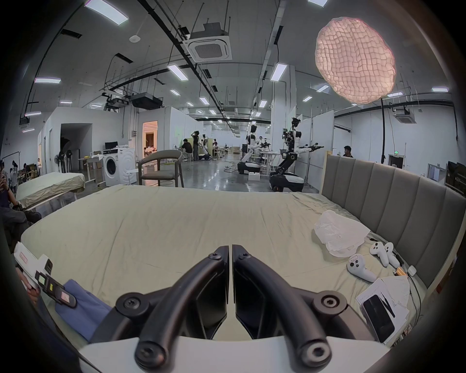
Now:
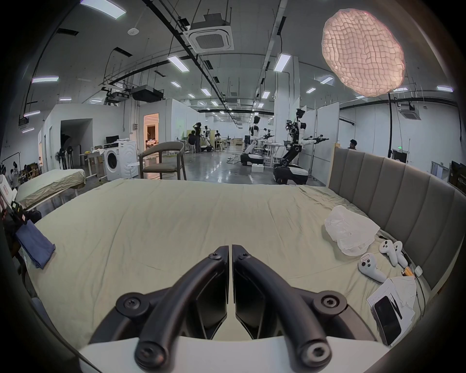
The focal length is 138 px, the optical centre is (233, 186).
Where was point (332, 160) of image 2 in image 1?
[325, 167]
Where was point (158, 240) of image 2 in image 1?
[156, 241]
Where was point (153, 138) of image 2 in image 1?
[151, 145]
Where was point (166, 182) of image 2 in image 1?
[164, 188]
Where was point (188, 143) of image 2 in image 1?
[186, 152]
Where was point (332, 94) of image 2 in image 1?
[328, 102]
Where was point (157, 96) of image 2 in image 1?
[156, 104]
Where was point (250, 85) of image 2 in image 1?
[247, 94]
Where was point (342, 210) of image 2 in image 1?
[332, 214]
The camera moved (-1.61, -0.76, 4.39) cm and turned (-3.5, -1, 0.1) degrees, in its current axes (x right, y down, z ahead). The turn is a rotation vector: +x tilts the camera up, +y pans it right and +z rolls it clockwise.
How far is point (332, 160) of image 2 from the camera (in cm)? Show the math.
Same point in image 1: (325, 167)
Lens distortion: too large to triangulate
Depth ~ 92.9 cm
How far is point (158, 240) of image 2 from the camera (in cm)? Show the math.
Same point in image 1: (156, 241)
Lens distortion: too large to triangulate
Depth ~ 40.6 cm
